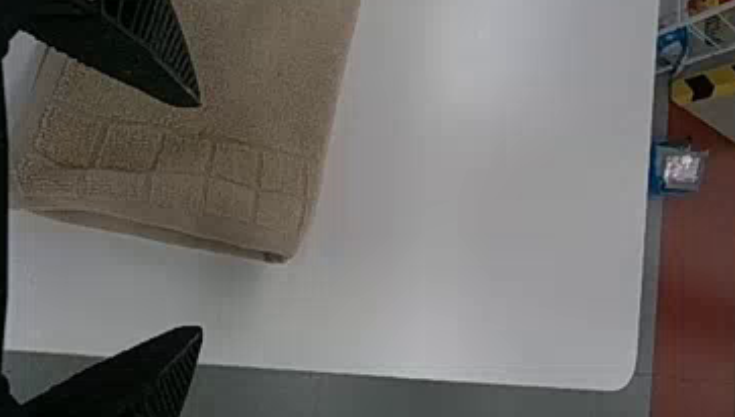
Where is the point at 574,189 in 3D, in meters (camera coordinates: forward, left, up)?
(0.450, -0.213, 0.020)

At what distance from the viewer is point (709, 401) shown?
2.132 m

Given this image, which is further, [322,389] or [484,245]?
[322,389]

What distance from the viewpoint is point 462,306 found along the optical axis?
36.9cm

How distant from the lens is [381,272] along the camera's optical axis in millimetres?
334

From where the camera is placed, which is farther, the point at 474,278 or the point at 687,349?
the point at 687,349

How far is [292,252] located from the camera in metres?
0.268

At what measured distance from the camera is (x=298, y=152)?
11.48 inches

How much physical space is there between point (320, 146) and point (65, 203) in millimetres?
149

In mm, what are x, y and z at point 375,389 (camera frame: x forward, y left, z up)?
(1230, -23, -512)

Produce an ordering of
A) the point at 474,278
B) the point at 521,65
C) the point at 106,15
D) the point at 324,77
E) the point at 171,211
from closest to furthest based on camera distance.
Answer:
the point at 106,15 < the point at 171,211 < the point at 324,77 < the point at 474,278 < the point at 521,65

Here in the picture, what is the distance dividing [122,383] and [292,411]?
3.566 feet

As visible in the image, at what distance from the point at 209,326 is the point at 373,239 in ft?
0.422

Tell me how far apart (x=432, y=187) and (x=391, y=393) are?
3.436ft

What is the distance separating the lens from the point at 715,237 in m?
2.282

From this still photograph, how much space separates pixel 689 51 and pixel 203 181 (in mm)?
1952

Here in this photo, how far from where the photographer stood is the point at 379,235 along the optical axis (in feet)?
1.100

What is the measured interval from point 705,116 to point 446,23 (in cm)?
251.6

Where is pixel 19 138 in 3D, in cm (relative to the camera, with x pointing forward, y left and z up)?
(22.6, 17.8, 3.6)

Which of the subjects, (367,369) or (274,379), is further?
(274,379)

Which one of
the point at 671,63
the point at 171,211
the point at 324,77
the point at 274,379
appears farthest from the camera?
the point at 671,63

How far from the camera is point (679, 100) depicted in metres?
2.134

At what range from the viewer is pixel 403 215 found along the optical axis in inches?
13.67
